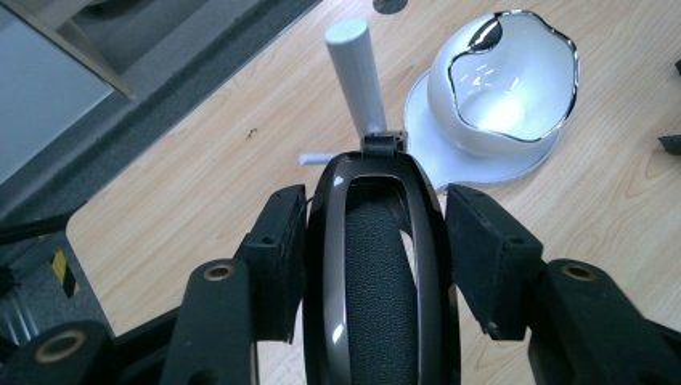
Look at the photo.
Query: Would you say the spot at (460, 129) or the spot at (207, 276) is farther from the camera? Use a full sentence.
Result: Between the spot at (207, 276) and the spot at (460, 129), the one that lies farther from the camera is the spot at (460, 129).
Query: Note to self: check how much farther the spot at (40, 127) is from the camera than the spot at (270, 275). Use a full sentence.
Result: Relative to the camera, the spot at (40, 127) is deeper than the spot at (270, 275) by 1157 millimeters.
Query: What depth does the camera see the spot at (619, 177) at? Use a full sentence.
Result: The distance from the camera to the spot at (619, 177) is 350 millimeters.
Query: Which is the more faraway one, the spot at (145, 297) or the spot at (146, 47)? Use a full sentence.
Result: Of the spot at (145, 297) and the spot at (146, 47), the more distant from the viewpoint is the spot at (146, 47).
